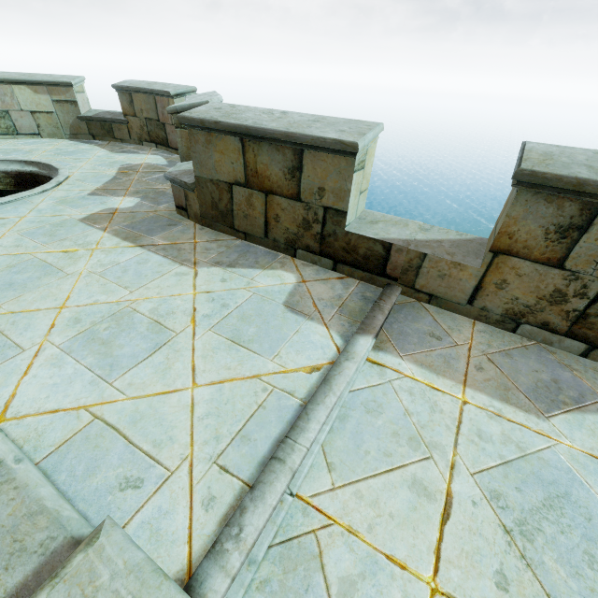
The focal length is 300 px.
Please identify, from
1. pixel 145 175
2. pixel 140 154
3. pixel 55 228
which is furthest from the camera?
pixel 140 154

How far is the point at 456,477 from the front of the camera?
1860 mm

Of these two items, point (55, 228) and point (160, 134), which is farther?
point (160, 134)

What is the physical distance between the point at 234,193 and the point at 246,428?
2995 millimetres

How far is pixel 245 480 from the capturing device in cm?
178

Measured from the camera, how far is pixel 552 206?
2.33m

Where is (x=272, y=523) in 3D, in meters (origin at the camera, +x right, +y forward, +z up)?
(-0.14, 1.56, -1.17)

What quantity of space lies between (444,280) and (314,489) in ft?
7.60

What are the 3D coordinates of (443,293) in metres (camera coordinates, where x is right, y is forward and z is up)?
(1.52, 3.14, 0.05)

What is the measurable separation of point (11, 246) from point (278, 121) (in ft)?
12.2

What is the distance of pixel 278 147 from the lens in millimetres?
3273

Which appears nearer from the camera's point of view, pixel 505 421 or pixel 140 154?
pixel 505 421

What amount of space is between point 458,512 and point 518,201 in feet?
7.56

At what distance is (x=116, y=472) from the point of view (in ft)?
5.85

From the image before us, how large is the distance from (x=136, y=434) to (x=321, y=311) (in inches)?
74.1

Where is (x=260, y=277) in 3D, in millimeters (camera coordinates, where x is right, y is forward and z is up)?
(-457, 3527, 248)

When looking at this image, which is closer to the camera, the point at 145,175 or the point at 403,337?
the point at 403,337

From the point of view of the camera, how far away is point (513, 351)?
277 cm

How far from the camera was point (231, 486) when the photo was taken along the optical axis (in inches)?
69.2

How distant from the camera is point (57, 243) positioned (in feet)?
12.9

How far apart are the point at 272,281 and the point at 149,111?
761 centimetres

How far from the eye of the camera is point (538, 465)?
1.95 metres

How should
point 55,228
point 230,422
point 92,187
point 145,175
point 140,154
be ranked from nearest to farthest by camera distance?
point 230,422
point 55,228
point 92,187
point 145,175
point 140,154
